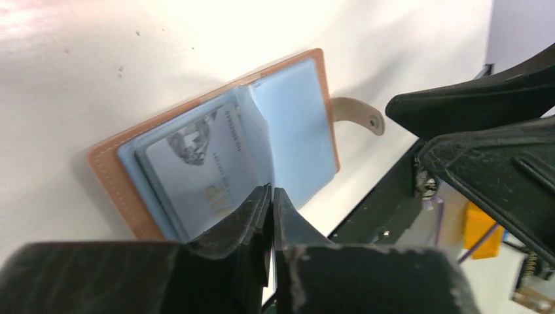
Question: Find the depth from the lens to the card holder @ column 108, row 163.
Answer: Around 12.4 centimetres.

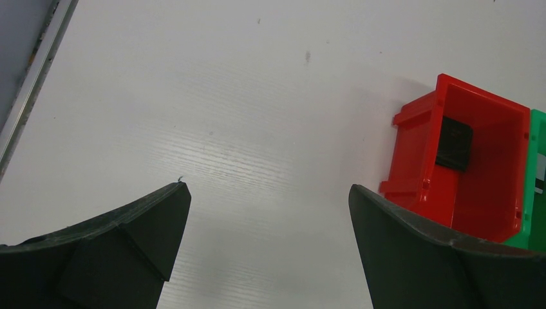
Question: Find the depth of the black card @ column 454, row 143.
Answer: Around 35.2 centimetres.

